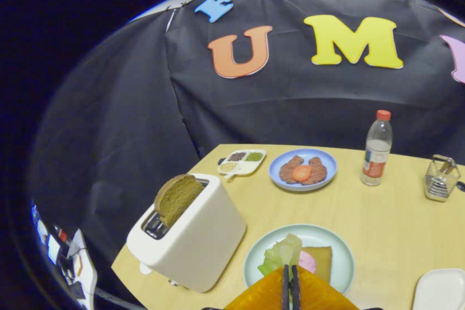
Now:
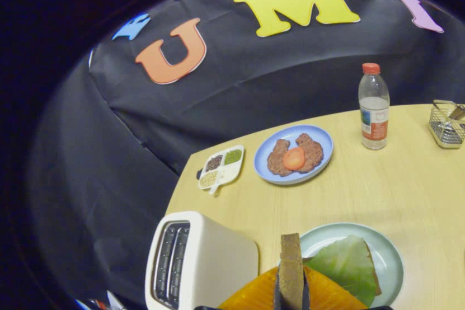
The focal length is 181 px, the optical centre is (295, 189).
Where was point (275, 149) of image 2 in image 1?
[290, 162]
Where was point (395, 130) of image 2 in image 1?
[392, 174]
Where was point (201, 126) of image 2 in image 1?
[237, 124]
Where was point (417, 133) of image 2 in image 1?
[411, 181]
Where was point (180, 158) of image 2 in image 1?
[208, 143]
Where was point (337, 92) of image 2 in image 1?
[359, 131]
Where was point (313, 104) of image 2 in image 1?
[336, 136]
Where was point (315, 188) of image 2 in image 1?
[309, 199]
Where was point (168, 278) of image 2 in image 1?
[164, 218]
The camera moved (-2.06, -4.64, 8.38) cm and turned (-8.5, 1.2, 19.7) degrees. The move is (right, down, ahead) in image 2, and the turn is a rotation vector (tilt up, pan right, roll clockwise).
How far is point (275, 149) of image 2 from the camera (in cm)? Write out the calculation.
In image 1: (290, 162)
Lens distortion: too large to triangulate
Estimated depth ≈ 47.6 cm
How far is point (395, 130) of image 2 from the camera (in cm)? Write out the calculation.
In image 1: (392, 174)
Lens distortion: too large to triangulate
Estimated depth ≈ 42.0 cm
